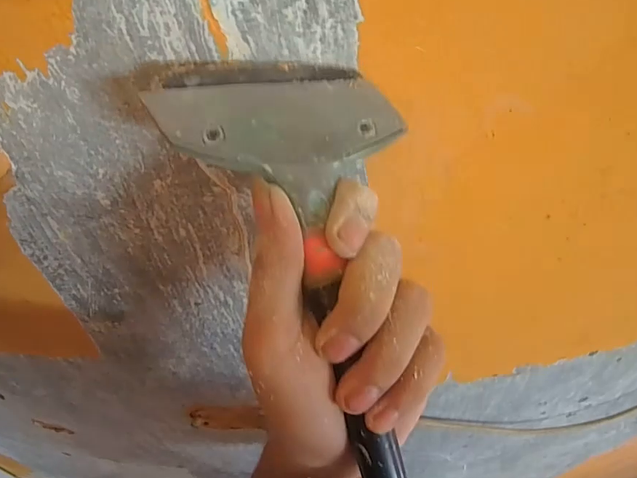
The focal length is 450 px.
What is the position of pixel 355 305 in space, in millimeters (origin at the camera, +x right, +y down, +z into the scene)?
(13, 23, 155)

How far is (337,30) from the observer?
171mm

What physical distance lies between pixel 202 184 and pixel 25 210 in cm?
12.3

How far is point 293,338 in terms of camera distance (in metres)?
0.161

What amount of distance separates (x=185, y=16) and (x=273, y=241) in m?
0.099

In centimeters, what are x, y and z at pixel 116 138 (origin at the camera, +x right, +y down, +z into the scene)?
(-10.0, -4.9, 20.3)

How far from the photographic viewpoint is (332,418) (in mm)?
164

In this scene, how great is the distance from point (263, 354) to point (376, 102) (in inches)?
4.40

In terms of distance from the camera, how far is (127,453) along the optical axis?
0.638 meters

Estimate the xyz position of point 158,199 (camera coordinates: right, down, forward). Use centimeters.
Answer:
(-8.7, -2.1, 23.3)

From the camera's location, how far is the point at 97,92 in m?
0.183

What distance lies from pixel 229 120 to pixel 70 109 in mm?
92

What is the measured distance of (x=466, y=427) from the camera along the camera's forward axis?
0.544m

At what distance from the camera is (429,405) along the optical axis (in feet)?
1.543

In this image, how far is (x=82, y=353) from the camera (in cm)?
37.7

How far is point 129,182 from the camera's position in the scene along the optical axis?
0.224 metres

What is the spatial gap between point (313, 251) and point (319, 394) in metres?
0.054
